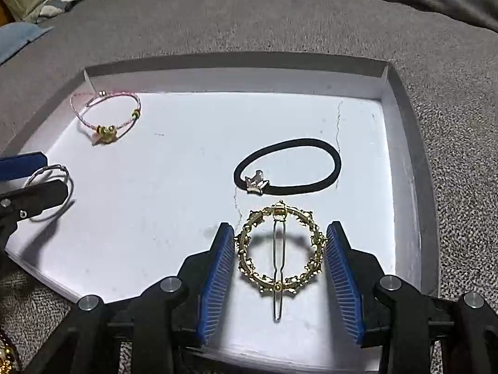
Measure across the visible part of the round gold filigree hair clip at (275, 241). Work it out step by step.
True span ~ 4.2 cm
Opposite edges: (254, 210), (305, 284)
Span in pixels = sqrt((305 - 254)**2 + (284 - 210)**2) = 90 px
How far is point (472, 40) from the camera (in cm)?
33.2
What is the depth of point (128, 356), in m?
0.09
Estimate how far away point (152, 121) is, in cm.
21.0
